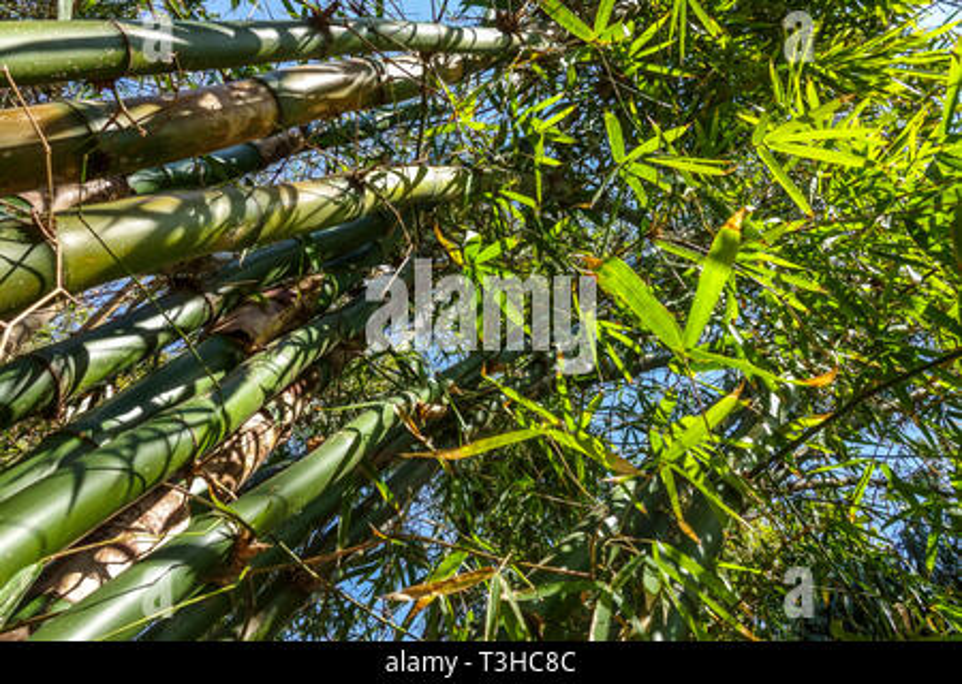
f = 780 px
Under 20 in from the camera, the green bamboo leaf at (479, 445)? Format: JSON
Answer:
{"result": false}
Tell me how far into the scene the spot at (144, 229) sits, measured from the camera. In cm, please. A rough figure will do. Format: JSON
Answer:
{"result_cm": 90}
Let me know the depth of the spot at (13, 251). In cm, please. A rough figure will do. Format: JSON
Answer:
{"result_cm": 79}
